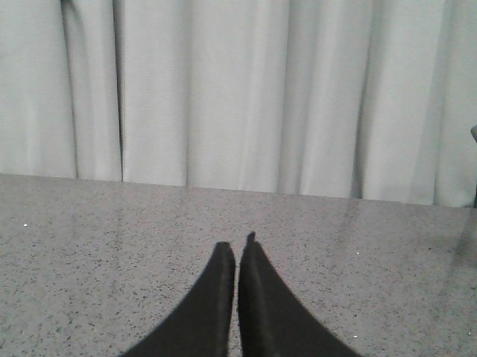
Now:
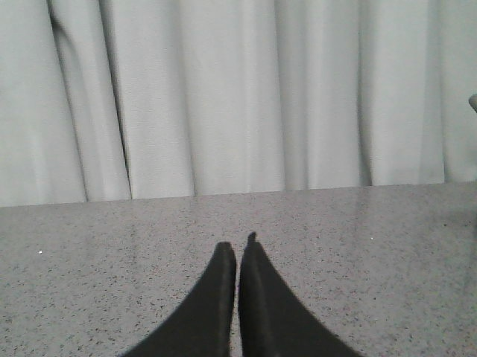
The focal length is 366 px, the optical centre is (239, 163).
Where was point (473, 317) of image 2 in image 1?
[448, 346]
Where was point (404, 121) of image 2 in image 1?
[402, 140]
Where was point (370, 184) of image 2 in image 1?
[360, 197]
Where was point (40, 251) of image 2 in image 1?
[25, 224]
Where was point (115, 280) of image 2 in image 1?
[99, 263]
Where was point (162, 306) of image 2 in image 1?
[144, 297]
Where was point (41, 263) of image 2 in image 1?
[25, 237]
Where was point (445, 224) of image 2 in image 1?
[429, 248]
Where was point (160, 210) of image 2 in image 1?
[150, 197]
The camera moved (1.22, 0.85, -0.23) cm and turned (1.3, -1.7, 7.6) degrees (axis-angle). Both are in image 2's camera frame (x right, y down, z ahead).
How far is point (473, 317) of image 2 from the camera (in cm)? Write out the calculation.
Match in image 1: (448, 346)
Lens distortion: small
With the camera's turn undone = (448, 346) rotated by (-1.3, 1.7, -7.6) degrees = (489, 329)
Shift in x = 489 − 473 = 16 px
Pixels from centre = 489 − 239 = 250 px
Depth = (focal length × move right − pixels from centre × move ahead) / shift = (366 × 1.22 − 250 × (-0.23)) / 16 = (446.52 − (-57.5)) / 16 = 504.02 / 16 = 31.5 cm
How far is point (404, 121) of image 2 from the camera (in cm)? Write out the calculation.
Match in image 1: (402, 140)
Lens distortion: small
With the camera's turn undone = (402, 140) rotated by (-1.3, 1.7, -7.6) degrees = (411, 126)
Shift in x = 411 − 404 = 7 px, too small to triangulate
Depth by eye ≈ 63.0 cm
